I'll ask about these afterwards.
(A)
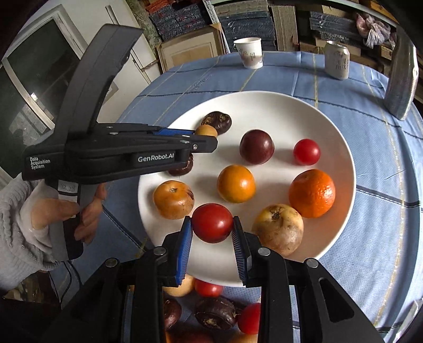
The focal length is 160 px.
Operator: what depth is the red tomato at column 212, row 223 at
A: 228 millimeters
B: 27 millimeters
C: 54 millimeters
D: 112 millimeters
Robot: D: 112 millimeters
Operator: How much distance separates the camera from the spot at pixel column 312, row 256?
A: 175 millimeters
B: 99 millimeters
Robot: B: 99 millimeters
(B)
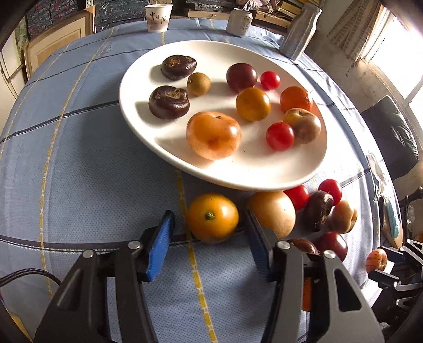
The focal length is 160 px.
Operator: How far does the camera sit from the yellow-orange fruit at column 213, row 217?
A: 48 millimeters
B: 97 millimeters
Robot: B: 97 millimeters
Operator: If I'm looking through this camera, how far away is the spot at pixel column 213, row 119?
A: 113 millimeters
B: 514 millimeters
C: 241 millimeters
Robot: A: 113 millimeters
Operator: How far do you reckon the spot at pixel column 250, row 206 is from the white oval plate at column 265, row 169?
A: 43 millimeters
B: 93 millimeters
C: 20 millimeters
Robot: A: 43 millimeters
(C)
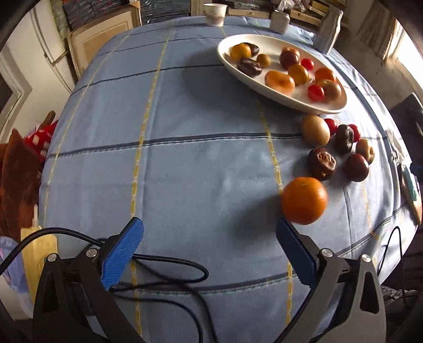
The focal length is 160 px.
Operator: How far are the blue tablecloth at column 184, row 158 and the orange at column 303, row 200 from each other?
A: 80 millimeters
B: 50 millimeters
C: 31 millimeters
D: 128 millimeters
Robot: D: 128 millimeters
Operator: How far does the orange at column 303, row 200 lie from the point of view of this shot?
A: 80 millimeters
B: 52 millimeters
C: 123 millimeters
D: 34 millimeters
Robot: C: 123 millimeters
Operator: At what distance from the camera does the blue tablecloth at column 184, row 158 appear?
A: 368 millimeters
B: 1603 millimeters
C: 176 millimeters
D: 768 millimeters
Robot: C: 176 millimeters
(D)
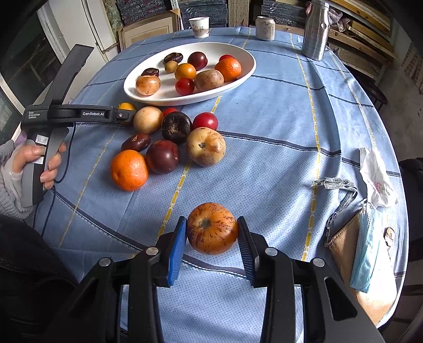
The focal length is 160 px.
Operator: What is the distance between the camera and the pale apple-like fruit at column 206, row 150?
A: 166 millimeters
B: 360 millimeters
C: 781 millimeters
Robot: A: 166 millimeters
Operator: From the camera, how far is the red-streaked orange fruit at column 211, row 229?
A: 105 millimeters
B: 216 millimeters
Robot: A: 105 millimeters
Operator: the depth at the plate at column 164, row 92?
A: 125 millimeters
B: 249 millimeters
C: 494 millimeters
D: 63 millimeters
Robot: B: 249 millimeters
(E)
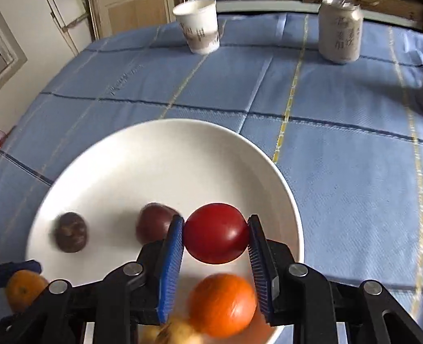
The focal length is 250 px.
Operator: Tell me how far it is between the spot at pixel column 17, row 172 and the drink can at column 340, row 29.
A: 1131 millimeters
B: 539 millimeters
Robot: B: 539 millimeters
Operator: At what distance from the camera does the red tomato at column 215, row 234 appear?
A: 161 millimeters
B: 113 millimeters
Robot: B: 113 millimeters
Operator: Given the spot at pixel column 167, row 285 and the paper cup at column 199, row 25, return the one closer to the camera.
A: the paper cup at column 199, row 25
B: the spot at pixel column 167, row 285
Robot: B: the spot at pixel column 167, row 285
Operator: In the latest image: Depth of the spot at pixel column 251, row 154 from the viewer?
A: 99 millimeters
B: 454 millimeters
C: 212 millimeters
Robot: C: 212 millimeters
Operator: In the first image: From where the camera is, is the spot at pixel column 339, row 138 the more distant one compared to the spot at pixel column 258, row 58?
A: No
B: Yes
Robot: A: No
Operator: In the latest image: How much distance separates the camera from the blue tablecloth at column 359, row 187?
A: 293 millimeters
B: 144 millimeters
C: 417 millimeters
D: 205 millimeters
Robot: D: 205 millimeters
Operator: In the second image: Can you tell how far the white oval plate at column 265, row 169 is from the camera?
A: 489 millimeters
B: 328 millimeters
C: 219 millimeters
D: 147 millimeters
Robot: D: 147 millimeters
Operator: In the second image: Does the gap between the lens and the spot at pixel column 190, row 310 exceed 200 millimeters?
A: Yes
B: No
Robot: B: No
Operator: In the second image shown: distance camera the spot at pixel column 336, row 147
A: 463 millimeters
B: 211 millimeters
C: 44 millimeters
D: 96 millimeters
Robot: B: 211 millimeters
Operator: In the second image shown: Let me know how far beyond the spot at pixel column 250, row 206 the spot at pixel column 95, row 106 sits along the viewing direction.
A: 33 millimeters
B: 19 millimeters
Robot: A: 33 millimeters
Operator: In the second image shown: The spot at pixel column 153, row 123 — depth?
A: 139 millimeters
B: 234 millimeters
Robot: A: 139 millimeters
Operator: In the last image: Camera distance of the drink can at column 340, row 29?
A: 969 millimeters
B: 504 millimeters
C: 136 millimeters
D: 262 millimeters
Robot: D: 262 millimeters
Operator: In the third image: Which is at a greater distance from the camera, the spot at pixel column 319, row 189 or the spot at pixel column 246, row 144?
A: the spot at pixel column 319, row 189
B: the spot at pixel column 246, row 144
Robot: B: the spot at pixel column 246, row 144
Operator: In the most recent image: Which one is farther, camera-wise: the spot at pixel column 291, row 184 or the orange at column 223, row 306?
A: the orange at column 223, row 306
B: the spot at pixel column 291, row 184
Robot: B: the spot at pixel column 291, row 184
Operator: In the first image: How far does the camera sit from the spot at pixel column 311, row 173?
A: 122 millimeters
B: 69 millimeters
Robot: A: 122 millimeters
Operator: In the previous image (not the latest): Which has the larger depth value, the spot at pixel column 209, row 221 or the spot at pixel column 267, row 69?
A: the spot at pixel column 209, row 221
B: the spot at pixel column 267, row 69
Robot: B: the spot at pixel column 267, row 69
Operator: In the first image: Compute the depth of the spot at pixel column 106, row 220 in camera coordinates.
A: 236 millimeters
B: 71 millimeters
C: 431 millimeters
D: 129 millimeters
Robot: A: 236 millimeters
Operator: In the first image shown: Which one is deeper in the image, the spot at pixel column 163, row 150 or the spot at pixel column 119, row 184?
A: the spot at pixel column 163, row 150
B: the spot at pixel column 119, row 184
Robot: B: the spot at pixel column 119, row 184
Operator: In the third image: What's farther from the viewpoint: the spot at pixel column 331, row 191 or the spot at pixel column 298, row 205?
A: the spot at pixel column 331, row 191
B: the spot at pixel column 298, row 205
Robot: A: the spot at pixel column 331, row 191
